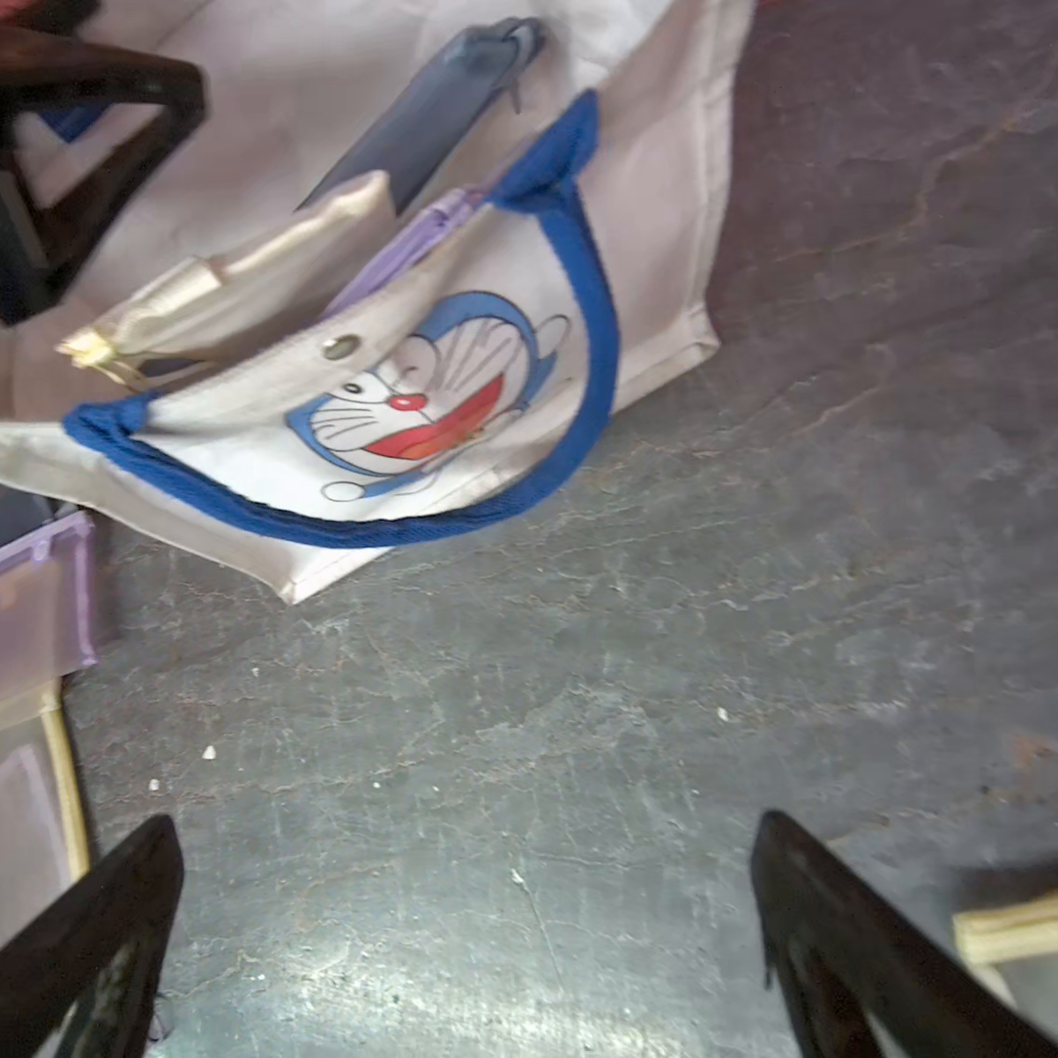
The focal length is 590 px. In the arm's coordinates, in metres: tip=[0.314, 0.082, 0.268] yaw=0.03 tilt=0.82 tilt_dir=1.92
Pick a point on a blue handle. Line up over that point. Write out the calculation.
Blue handle: at (540, 185)
Where the gripper would land: (607, 761)
Gap right in the image ≈ 0.011 m (measured parallel to the ground, though from here the point appears left of the landing spot)
Gap up in the image ≈ 0.150 m
Image right, in the arm's axes = (cos(yaw), sin(yaw)) = (cos(0.03), sin(0.03)) = (1.000, 0.030)
Image up, in the arm's axes = (-sin(yaw), cos(yaw)) = (-0.030, 1.000)
Move = gap right × image right + gap up × image up = 0.011 × (1.000, 0.030) + 0.150 × (-0.030, 1.000) = (0.006, 0.150) m
New position = tip + move = (0.314, 0.082) + (0.006, 0.150) = (0.320, 0.232) m
Length of the move = √(0.006² + 0.150²) = 0.150 m
Lined up already (within 0.02 m)? 0.150 ≥ 0.02, so no
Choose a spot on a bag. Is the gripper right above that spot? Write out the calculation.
Bag: at (328, 443)
Where the gripper would land: (607, 761)
Gap right in the image ≈ -0.107 m
Gap up in the image ≈ 0.134 m
Image right, in the arm's axes = (cos(yaw), sin(yaw)) = (cos(0.03), sin(0.03)) = (1.000, 0.030)
Image up, in the arm's axes = (-sin(yaw), cos(yaw)) = (-0.030, 1.000)
Move = gap right × image right + gap up × image up = -0.107 × (1.000, 0.030) + 0.134 × (-0.030, 1.000) = (-0.111, 0.131) m
New position = tip + move = (0.314, 0.082) + (-0.111, 0.131) = (0.203, 0.213) m
Length of the move = √((-0.111)² + 0.131²) = 0.172 m
Lined up (within 0.02 m)? 0.172 ≥ 0.02, so no
